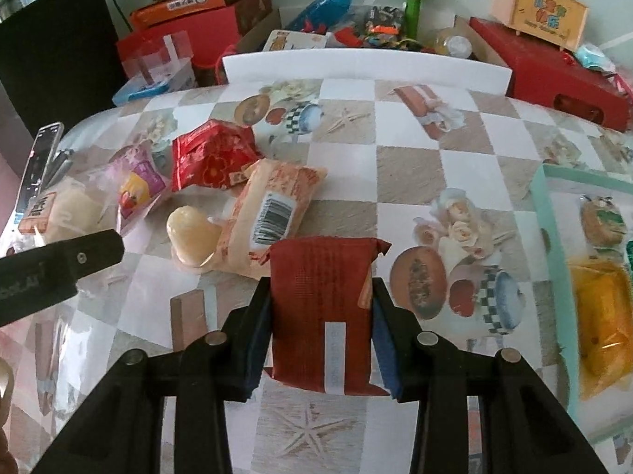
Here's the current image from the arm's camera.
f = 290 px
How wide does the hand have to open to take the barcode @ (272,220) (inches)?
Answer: 0.8 inches
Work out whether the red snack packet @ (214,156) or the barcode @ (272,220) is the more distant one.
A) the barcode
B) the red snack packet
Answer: B
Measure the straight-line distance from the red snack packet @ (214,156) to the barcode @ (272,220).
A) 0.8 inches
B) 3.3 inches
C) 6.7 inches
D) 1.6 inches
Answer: B
